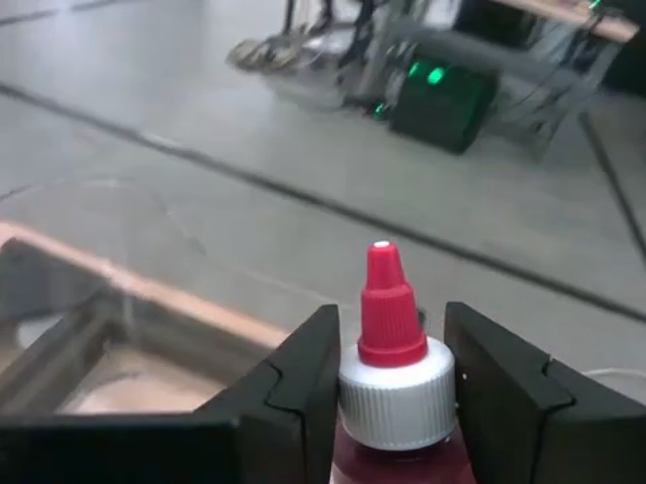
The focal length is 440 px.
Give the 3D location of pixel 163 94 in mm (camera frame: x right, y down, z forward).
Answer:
(-883, -822, 2506)

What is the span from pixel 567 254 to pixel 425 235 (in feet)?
2.432

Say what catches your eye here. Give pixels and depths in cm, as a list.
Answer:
- small bottle (392, 362): 9.0 cm

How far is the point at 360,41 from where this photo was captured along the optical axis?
313.1 centimetres

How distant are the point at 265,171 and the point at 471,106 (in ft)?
4.243

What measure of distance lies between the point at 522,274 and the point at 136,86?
2.277 m

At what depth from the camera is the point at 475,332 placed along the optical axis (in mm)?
83

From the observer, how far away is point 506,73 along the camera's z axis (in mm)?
2490

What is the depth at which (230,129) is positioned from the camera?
7.747 feet

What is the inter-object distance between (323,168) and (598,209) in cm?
167.7

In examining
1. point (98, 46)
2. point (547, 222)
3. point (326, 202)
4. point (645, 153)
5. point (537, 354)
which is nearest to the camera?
point (537, 354)

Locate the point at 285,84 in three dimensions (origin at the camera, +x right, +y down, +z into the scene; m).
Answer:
(-0.242, -1.064, 2.967)

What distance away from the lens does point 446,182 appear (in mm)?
2374

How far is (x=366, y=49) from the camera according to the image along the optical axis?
3146mm

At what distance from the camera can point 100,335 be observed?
0.225 meters

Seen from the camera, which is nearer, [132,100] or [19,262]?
[19,262]

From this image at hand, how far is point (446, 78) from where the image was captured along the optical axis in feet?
8.150

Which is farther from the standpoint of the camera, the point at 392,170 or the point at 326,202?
the point at 392,170
